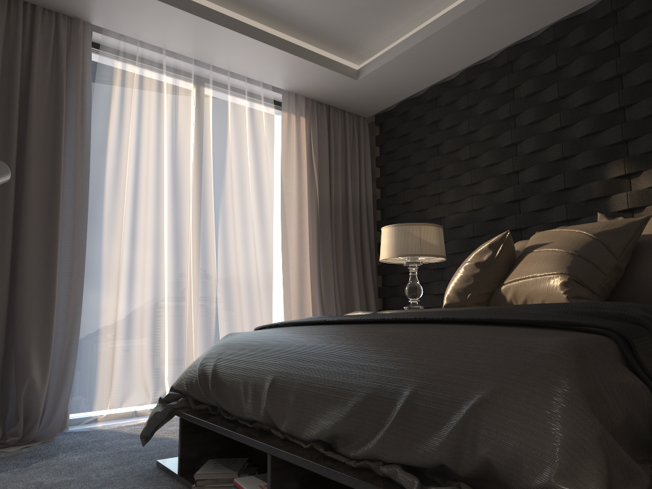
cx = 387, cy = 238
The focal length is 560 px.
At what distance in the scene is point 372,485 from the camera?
1.18 m

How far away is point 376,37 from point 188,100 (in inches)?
56.6

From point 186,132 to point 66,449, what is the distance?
2142 millimetres

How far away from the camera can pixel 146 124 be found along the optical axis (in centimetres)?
375

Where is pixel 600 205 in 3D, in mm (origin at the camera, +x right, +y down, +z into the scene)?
(1261, -199, 3324)

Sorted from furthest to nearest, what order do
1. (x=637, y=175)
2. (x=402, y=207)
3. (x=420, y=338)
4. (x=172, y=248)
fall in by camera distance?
(x=402, y=207) → (x=172, y=248) → (x=637, y=175) → (x=420, y=338)

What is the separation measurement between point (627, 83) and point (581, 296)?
1.68m

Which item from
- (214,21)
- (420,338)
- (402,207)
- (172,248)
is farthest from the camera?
(402,207)

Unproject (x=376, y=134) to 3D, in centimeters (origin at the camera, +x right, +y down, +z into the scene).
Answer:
(-10, -99, 532)

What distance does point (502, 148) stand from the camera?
3.94 meters

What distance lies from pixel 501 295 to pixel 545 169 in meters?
1.43

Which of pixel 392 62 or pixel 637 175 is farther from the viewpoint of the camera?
pixel 392 62

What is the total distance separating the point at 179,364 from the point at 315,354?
2.51 metres

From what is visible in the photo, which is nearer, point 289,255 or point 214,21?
point 214,21

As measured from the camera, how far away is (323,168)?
4814 mm

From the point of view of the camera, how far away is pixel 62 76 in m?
3.35

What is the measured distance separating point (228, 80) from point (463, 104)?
5.90 feet

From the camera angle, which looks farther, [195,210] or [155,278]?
[195,210]

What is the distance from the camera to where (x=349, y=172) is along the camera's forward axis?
500cm

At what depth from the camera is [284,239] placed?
447 centimetres

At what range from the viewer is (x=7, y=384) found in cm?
300

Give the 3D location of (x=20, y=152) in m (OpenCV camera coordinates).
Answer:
(-2.11, -0.50, 3.22)

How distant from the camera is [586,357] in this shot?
1.06 meters
